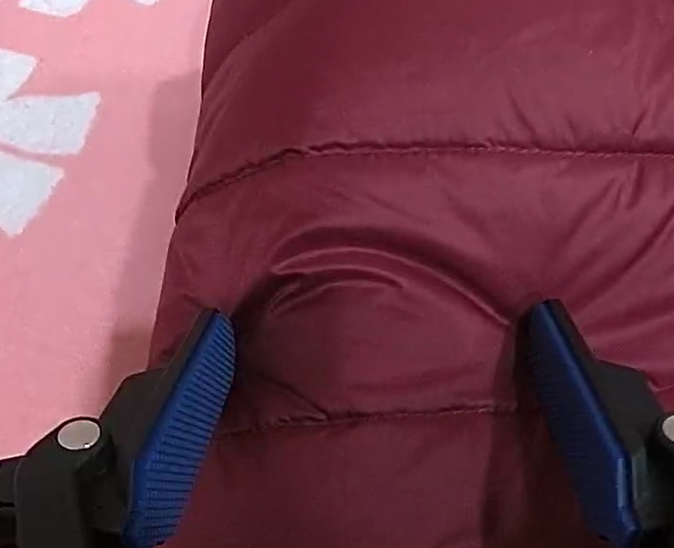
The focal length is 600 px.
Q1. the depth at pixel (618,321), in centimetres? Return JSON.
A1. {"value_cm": 11.4}

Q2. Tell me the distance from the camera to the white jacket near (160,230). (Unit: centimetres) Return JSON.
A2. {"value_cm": null}

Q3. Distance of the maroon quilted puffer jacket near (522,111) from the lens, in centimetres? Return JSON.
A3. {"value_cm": 12.0}

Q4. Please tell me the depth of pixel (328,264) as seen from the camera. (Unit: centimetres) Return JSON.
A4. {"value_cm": 11.3}

